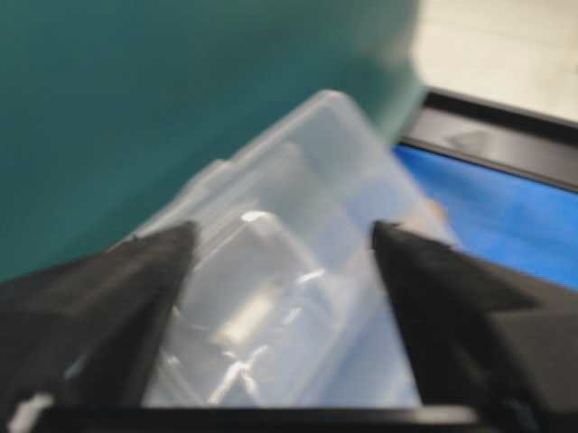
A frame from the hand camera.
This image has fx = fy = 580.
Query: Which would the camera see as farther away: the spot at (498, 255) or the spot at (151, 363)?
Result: The spot at (498, 255)
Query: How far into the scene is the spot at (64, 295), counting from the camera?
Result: 102 millimeters
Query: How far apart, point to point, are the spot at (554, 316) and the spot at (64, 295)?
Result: 83 millimeters
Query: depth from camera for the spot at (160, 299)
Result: 143 millimeters
